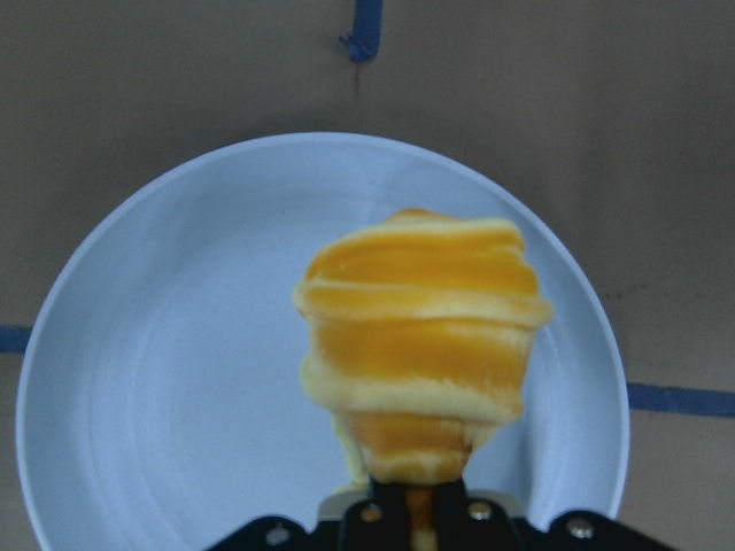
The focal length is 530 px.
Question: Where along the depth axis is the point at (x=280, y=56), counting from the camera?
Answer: Maybe 19.1 centimeters.

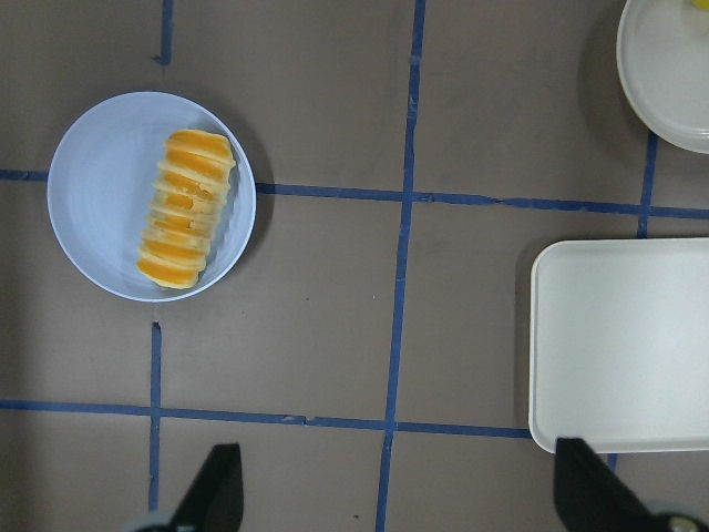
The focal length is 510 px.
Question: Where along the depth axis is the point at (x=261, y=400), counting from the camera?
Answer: Maybe 53.5 centimeters.

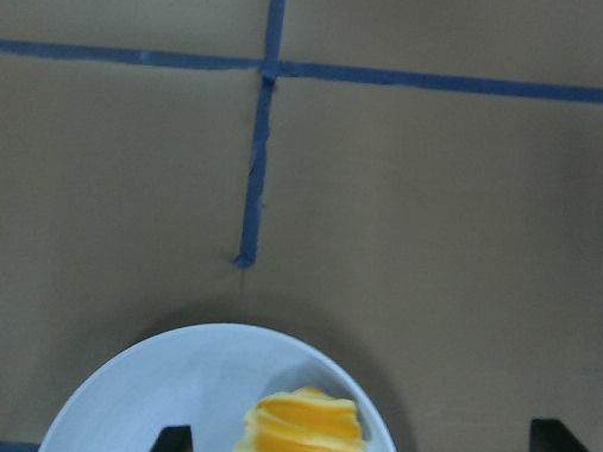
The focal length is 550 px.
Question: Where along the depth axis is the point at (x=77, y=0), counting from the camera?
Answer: Maybe 34.8 centimeters.

